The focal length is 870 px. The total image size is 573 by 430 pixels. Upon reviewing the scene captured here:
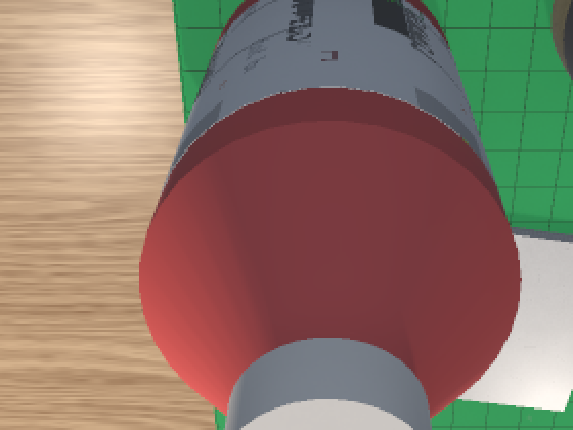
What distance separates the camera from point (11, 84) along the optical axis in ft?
4.172

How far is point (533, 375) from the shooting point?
28.3cm

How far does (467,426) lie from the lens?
302mm

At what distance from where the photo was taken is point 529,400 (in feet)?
0.945

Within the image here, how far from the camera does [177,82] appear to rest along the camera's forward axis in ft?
4.121

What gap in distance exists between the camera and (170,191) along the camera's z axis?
146 millimetres

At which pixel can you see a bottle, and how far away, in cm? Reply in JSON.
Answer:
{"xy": [330, 256], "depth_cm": 12.9}
